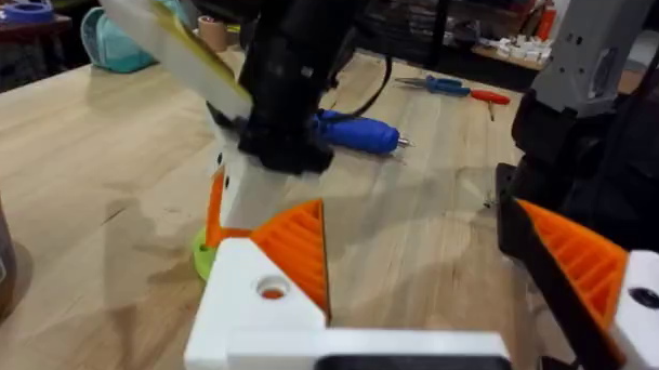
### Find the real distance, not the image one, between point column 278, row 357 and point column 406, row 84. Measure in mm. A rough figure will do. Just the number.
812

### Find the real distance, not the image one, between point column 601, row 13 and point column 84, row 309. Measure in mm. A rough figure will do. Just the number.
486

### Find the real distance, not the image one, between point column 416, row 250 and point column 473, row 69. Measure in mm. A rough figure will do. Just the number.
1100

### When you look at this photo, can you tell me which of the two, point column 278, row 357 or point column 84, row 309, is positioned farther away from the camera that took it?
point column 84, row 309

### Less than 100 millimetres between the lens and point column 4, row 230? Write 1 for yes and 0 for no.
0

